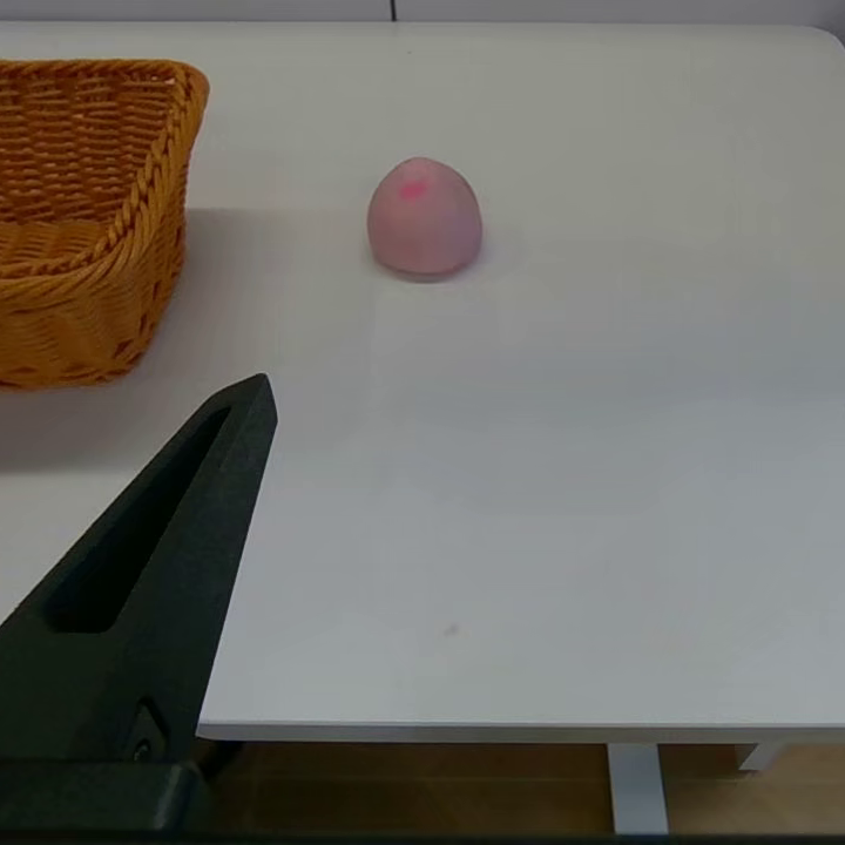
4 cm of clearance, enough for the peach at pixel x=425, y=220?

no

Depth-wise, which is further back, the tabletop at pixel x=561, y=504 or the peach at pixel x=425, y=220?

My answer is the peach.

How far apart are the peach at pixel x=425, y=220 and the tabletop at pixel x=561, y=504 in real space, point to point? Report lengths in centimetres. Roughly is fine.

Estimated: 17 cm.

